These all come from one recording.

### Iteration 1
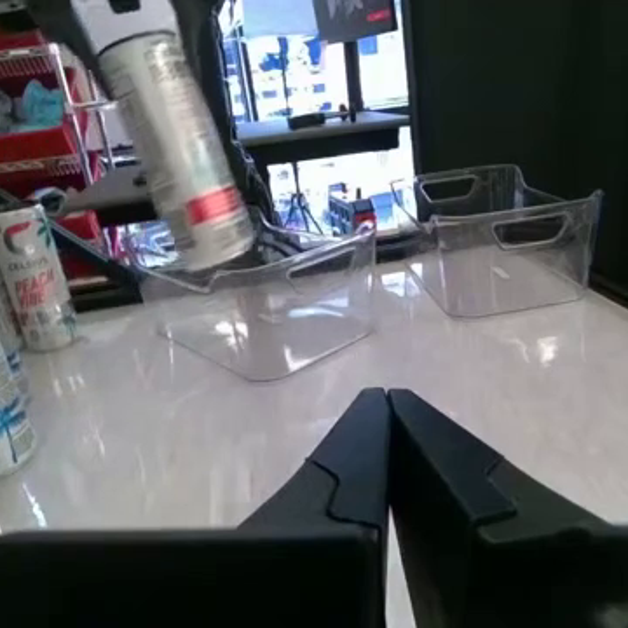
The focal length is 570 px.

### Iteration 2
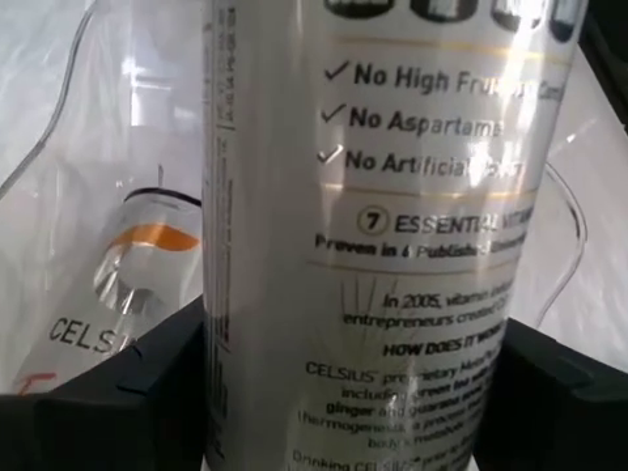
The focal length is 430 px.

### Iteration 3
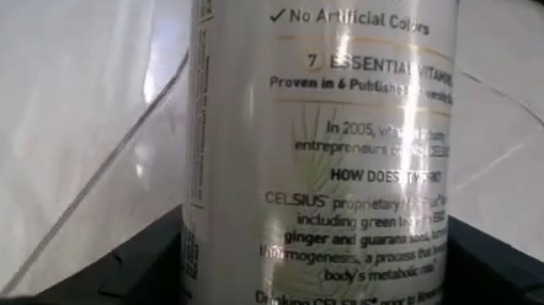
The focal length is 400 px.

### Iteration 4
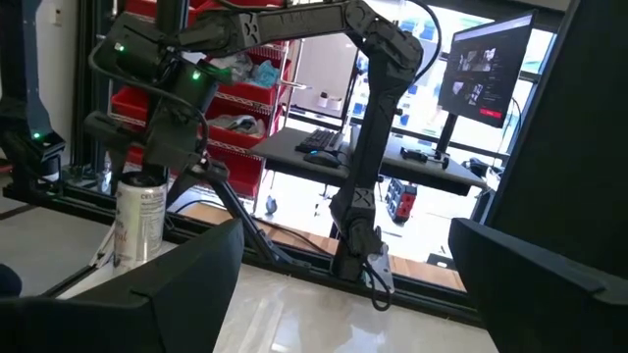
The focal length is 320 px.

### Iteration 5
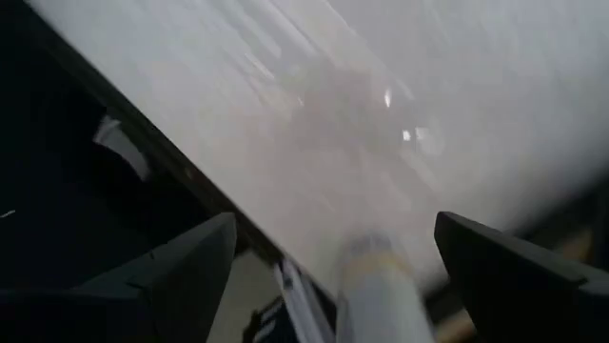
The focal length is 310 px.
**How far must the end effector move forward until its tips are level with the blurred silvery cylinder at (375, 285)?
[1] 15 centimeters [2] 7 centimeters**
2

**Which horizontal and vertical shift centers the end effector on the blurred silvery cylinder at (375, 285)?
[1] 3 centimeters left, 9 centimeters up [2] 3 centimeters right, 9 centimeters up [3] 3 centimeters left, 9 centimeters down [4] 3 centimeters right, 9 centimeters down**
4

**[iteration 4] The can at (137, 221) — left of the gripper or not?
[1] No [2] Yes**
2

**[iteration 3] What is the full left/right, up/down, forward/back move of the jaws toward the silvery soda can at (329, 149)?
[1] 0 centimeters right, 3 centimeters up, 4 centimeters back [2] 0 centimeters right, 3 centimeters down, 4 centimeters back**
1

